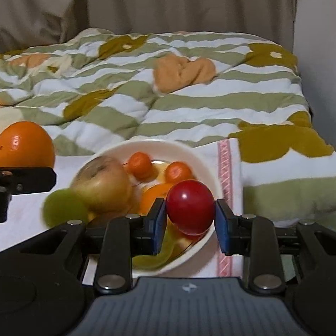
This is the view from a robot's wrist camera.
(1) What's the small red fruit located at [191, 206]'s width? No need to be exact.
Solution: About 28 mm.
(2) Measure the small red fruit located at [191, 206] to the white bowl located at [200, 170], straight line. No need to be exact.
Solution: About 209 mm.
